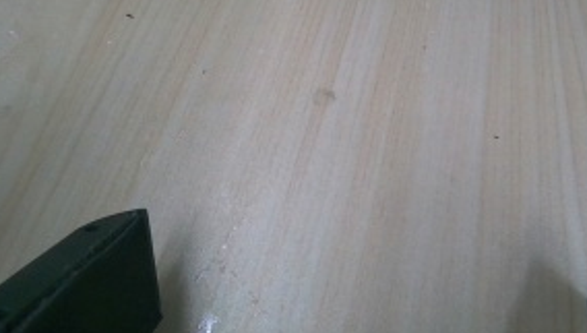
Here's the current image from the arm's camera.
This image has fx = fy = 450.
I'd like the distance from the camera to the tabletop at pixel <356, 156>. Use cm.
11.3
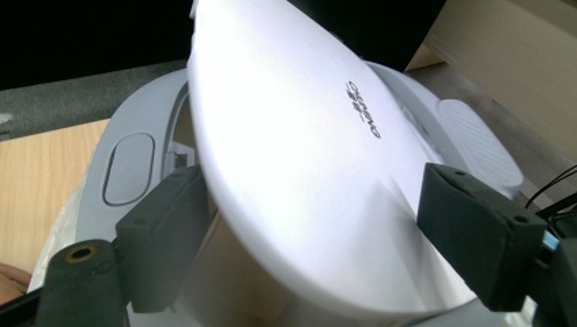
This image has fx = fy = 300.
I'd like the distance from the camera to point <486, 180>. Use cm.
14.9
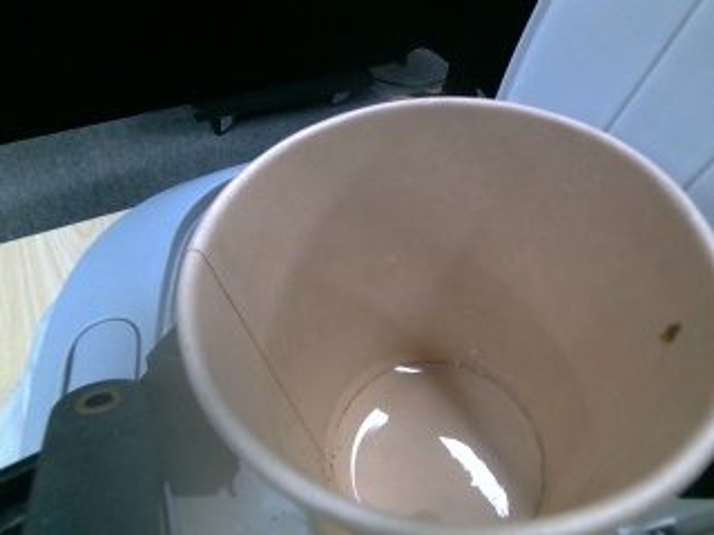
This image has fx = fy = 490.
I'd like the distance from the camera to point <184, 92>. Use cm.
143.3
